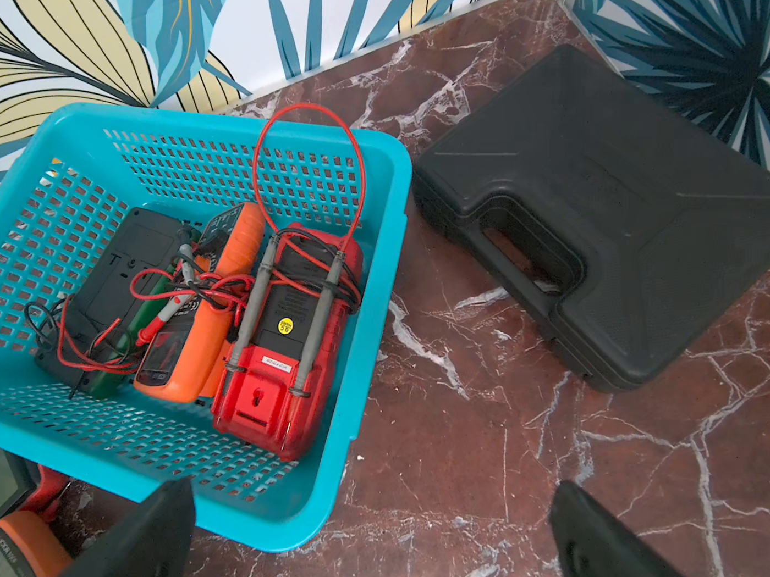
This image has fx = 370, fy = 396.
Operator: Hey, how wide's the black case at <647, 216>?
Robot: Roughly 23 cm.
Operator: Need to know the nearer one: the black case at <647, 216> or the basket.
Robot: the black case
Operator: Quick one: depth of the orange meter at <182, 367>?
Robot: 28 cm or so.
